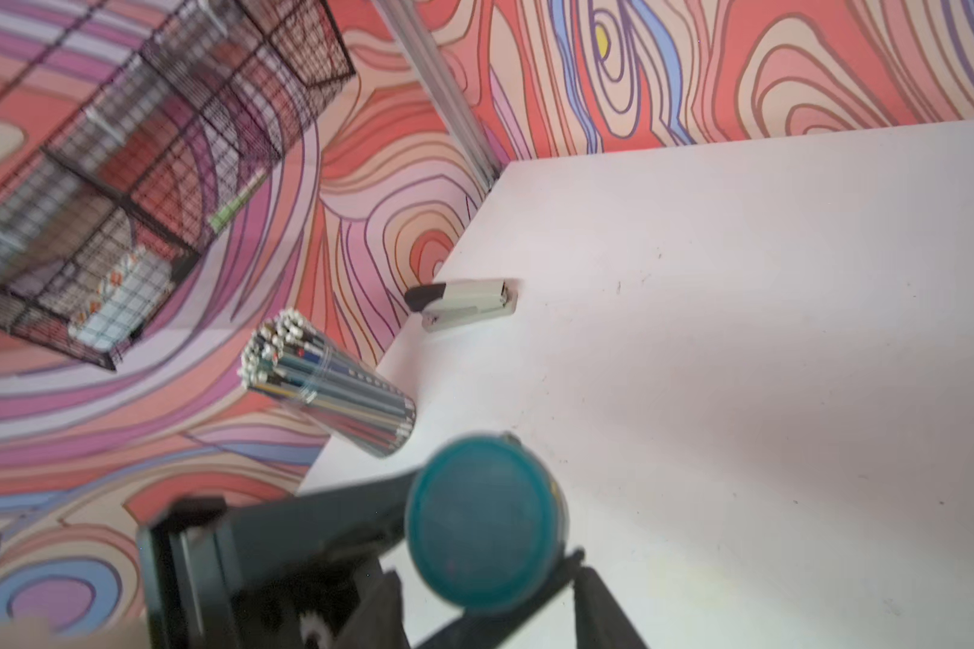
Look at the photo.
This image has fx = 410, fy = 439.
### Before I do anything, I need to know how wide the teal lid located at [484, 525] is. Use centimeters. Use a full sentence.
In reality, the teal lid located at [484, 525] is 3.2 centimeters wide.

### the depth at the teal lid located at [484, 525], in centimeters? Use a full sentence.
The teal lid located at [484, 525] sits 8.1 centimeters from the camera.

